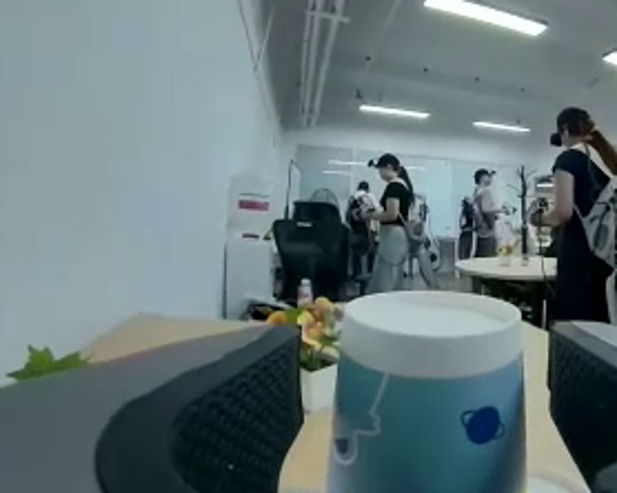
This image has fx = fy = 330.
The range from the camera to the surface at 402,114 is 4.75 m.
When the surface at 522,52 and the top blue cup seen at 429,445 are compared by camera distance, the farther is the surface at 522,52.
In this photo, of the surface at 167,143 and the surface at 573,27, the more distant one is the surface at 573,27.
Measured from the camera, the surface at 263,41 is 2.58 m away.
